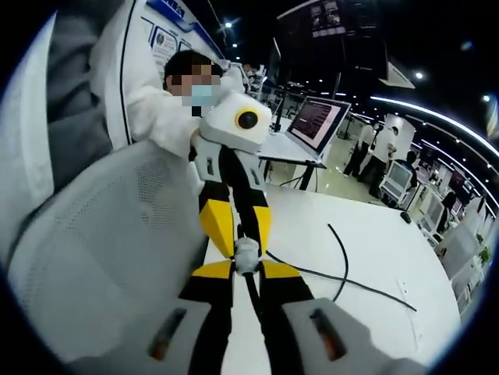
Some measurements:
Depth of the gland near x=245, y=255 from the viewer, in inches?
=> 4.6 inches from the camera.
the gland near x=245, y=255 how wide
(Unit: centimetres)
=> It's about 1.9 centimetres across.
